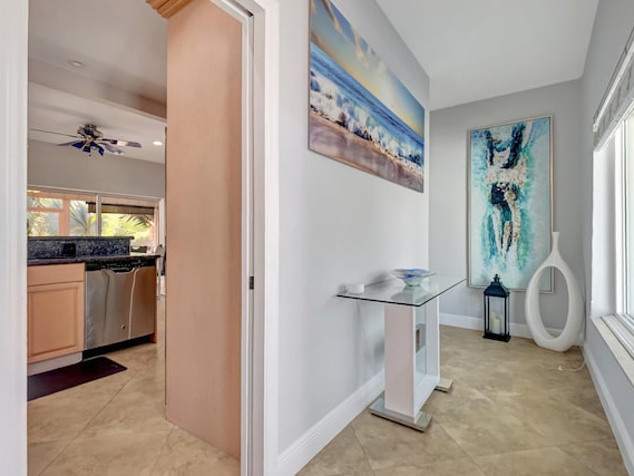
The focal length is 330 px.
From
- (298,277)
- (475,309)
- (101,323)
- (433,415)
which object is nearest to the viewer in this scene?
(298,277)

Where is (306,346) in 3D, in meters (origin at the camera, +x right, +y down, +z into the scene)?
(-0.05, 0.53, 1.61)

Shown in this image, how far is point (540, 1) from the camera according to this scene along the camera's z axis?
2.18 m

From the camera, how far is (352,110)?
1.92m

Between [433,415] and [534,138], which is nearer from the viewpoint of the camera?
[433,415]

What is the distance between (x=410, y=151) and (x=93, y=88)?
3.19 m

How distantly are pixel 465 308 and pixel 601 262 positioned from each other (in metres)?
1.64

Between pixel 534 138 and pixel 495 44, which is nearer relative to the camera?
pixel 495 44

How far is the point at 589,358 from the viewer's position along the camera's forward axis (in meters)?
2.58

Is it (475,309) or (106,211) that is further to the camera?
(106,211)

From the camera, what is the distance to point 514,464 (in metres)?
1.52

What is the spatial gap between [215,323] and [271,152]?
921mm

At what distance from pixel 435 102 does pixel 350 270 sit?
2.84 m

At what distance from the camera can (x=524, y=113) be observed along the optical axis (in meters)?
3.49

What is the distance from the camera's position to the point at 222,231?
1665 mm

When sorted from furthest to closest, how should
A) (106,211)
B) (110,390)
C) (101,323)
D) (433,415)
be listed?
1. (106,211)
2. (101,323)
3. (110,390)
4. (433,415)

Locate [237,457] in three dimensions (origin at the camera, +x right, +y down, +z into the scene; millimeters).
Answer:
(-388, 1081, 1622)

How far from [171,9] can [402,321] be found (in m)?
2.28

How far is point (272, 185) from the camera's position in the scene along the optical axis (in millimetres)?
1407

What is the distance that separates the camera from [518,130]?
3489 mm

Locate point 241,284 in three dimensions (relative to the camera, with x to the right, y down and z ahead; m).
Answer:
(-0.35, 0.22, 1.55)

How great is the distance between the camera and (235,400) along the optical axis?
5.29 ft

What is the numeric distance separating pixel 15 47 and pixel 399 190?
2.26 metres
